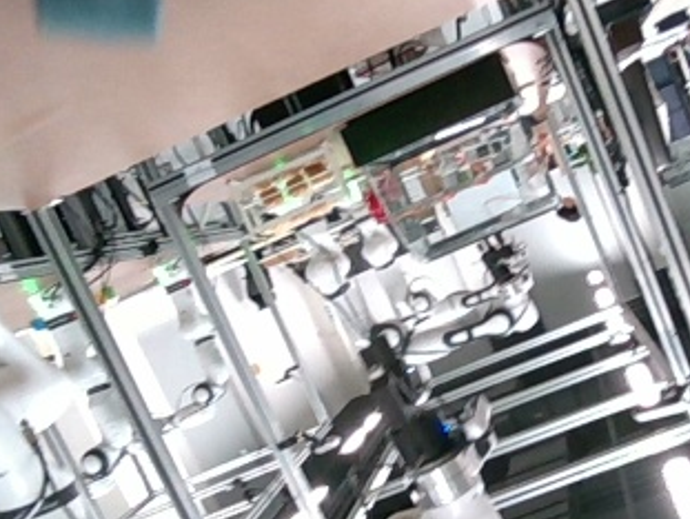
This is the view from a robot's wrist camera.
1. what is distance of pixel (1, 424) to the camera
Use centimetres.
114.1 cm or so.
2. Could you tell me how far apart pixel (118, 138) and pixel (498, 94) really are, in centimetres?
Approximately 114.3 cm.
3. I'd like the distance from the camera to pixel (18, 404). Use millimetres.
Pixel (18, 404) sits about 1179 mm away.
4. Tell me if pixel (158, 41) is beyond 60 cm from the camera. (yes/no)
Yes.
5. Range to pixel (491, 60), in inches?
That's 93.3 in.
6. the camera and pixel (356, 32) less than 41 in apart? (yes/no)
No.
